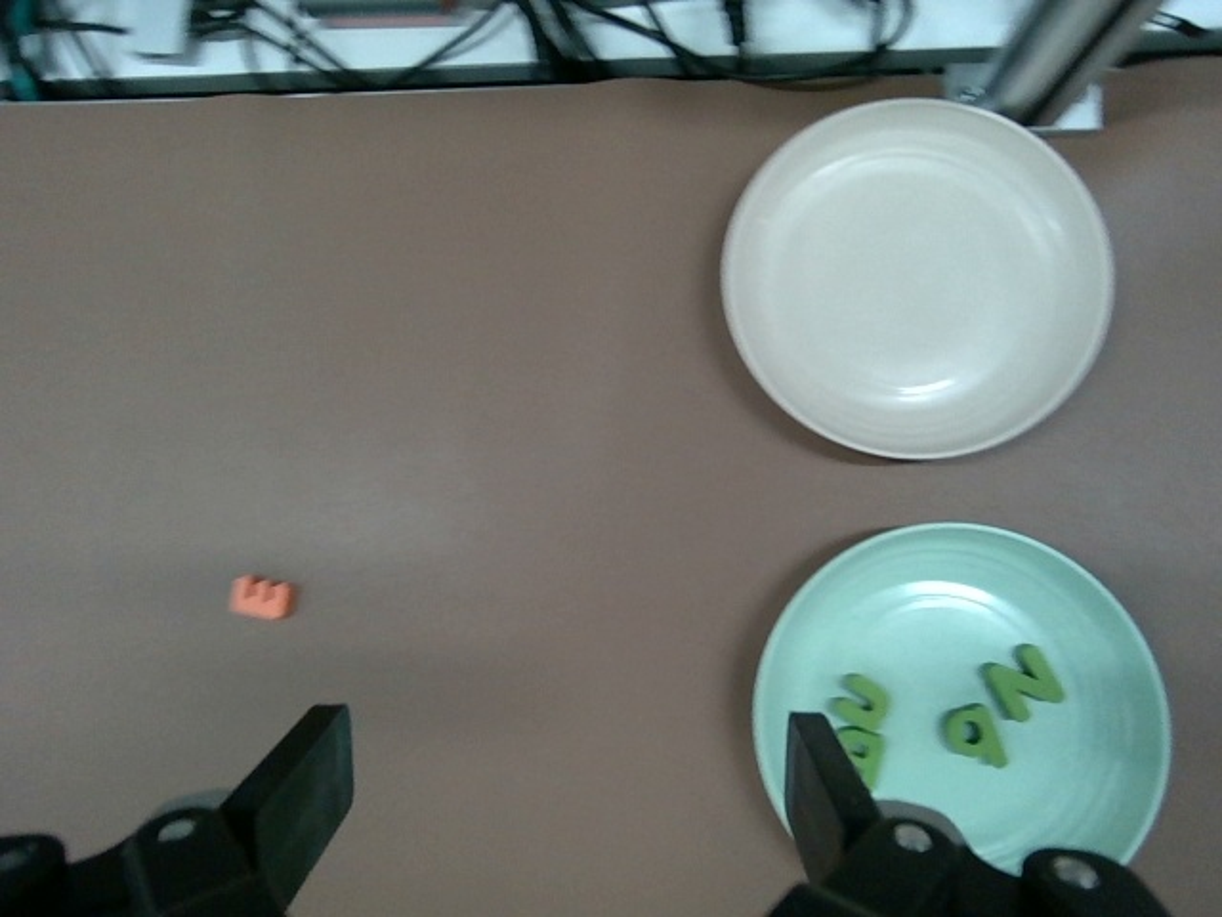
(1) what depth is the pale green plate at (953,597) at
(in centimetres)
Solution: about 39.0 cm
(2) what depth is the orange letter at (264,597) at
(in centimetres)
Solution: about 42.7 cm
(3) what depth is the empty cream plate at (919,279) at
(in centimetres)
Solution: about 41.1 cm
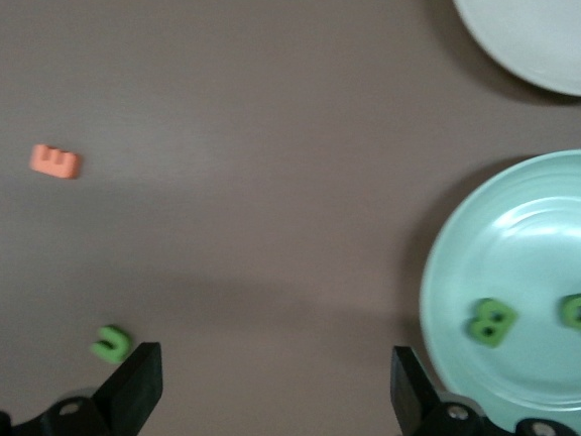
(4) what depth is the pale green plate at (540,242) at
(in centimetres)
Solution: about 27.0 cm
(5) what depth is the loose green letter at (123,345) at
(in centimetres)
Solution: about 29.8 cm
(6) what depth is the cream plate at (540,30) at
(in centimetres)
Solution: about 26.4 cm
